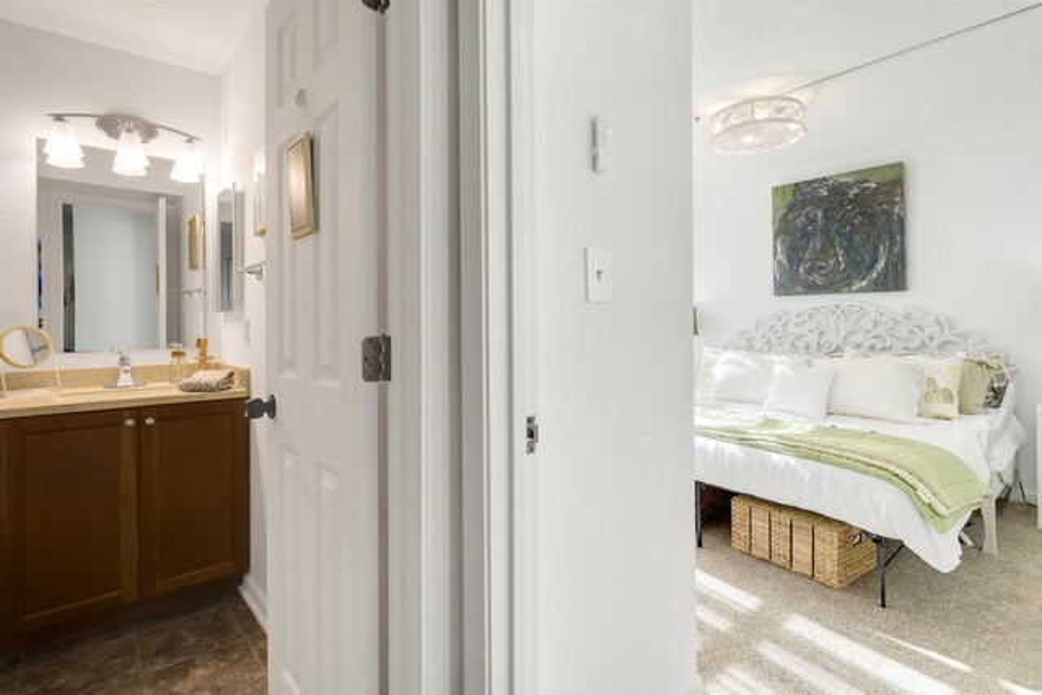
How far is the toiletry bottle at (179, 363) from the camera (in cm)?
259.8
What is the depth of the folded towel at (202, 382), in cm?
228.1
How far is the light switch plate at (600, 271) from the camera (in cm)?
121.2
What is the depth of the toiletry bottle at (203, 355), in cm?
260.0
